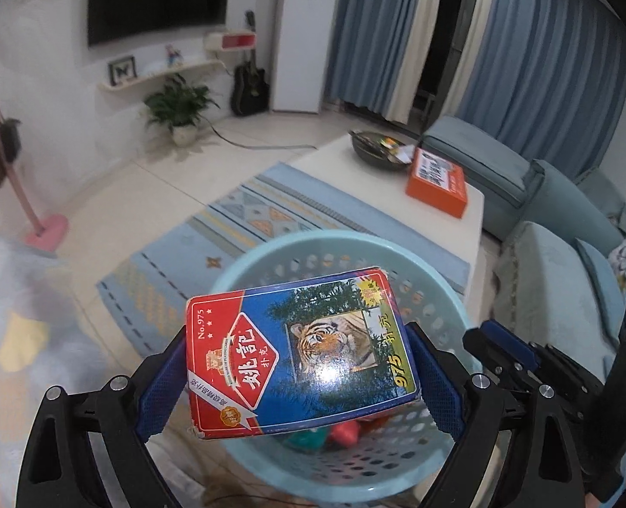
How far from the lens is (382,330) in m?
0.10

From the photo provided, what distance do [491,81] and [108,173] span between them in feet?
9.60

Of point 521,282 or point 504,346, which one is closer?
point 504,346

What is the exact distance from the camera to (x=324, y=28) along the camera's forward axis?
5.163 feet

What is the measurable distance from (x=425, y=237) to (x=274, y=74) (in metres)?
1.98

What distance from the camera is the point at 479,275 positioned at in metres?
1.17

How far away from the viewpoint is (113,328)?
0.72 m

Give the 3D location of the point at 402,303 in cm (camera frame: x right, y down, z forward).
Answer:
(10.8, 5.9, 30.3)

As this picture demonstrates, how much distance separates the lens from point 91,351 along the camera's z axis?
0.364 feet

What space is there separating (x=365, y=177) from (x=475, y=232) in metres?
0.42

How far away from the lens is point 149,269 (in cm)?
48.5

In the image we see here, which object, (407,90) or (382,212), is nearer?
(382,212)

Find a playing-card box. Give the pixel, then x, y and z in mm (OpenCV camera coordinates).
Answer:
(301, 353), at (-4, 36, 92)

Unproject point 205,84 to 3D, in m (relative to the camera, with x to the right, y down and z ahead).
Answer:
(-0.804, -1.296, 1.591)

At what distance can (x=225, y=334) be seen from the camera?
0.308ft

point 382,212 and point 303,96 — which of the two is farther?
point 303,96

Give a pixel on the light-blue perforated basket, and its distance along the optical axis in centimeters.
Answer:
(254, 263), 24.0 centimeters

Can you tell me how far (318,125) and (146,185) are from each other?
148.3cm

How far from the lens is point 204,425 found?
0.07 meters
